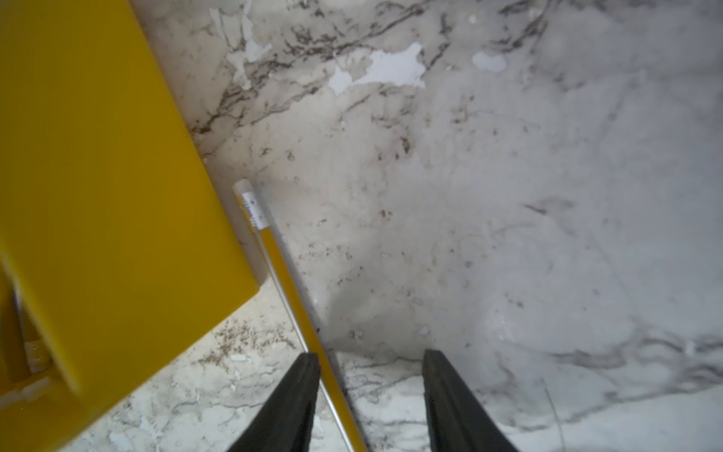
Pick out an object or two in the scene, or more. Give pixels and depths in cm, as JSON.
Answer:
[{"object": "loose pencil", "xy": [282, 266], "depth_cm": 10.3}]

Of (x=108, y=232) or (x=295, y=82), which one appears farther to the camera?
(x=295, y=82)

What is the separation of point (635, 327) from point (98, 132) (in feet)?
0.55

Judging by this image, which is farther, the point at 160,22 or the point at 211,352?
the point at 211,352

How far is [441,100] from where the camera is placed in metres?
0.08

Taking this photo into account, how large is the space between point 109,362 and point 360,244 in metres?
0.07

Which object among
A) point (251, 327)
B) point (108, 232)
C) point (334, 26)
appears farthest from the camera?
point (251, 327)

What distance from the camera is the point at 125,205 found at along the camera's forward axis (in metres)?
0.07

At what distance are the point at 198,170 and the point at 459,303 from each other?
0.11 meters

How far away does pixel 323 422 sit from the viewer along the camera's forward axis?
0.11 m

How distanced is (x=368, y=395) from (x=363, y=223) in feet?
0.22

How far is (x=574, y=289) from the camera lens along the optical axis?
8.4 centimetres

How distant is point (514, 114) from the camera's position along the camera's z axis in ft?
0.26

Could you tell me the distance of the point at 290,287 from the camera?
0.10 m

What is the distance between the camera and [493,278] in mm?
88

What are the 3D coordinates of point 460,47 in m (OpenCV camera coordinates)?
(0.031, -0.053, 0.080)

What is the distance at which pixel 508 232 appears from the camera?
8.5 cm

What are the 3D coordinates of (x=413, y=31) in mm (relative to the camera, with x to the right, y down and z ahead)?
(17, -59, 82)
